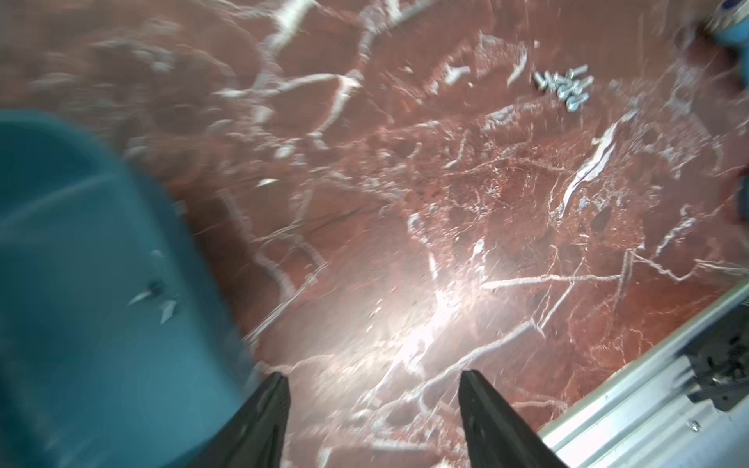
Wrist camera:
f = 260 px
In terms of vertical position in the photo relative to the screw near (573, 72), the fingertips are further down.
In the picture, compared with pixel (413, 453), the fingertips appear higher.
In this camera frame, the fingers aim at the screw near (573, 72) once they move up.
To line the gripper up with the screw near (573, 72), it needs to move 7 in to the right.
